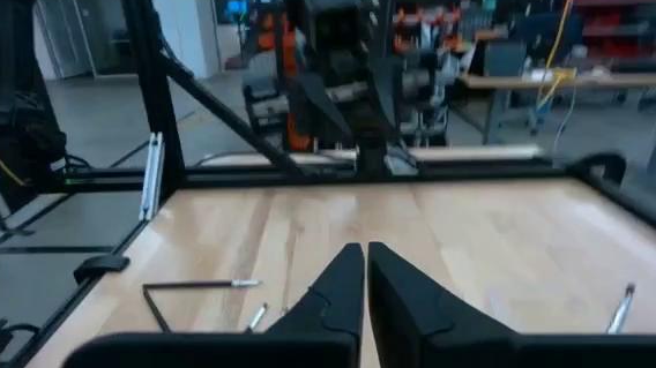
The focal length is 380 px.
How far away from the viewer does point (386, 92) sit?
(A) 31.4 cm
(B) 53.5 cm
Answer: (A) 31.4 cm
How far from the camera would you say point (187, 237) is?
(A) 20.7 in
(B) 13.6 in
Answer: (A) 20.7 in
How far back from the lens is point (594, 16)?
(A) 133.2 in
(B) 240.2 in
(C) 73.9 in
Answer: (A) 133.2 in
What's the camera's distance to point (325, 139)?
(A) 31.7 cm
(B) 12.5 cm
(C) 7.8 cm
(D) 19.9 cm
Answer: (A) 31.7 cm
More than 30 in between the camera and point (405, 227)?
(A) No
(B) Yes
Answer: (A) No
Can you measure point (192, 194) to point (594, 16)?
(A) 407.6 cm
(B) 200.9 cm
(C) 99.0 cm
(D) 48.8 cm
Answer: (A) 407.6 cm
